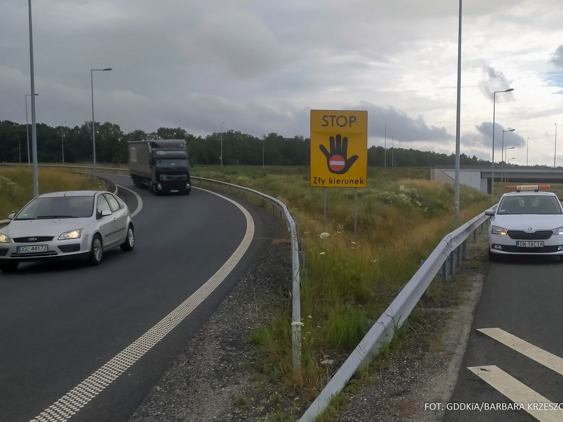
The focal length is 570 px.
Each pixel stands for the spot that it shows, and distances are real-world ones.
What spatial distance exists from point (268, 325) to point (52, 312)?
3032 millimetres

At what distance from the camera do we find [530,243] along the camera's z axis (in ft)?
38.8

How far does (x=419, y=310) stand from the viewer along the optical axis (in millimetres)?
7310

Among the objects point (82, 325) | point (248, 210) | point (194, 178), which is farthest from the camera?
point (194, 178)

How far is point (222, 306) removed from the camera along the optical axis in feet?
25.7

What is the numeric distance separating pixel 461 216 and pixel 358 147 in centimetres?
1112

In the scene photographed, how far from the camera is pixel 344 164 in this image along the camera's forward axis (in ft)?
42.4

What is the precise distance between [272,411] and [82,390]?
170 centimetres

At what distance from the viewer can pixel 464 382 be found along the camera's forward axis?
485 cm

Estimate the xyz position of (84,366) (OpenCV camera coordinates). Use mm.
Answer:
(-1895, 1500, 5448)

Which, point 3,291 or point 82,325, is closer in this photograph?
point 82,325

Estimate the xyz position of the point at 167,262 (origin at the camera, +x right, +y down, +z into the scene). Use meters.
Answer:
(-2.37, 1.07, 11.71)

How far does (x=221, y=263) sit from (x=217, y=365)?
234 inches

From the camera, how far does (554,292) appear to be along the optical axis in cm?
872

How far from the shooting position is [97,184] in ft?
131

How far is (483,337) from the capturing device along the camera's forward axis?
6212mm

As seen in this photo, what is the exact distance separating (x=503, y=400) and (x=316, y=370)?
1.51 m

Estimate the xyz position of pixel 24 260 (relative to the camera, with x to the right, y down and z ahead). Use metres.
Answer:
(-4.80, 0.92, 10.56)

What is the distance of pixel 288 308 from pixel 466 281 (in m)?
4.02

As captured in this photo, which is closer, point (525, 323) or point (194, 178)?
point (525, 323)

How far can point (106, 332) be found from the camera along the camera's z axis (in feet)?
21.7

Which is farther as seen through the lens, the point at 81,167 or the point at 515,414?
the point at 81,167

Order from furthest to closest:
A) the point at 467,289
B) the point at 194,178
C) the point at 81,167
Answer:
the point at 81,167
the point at 194,178
the point at 467,289
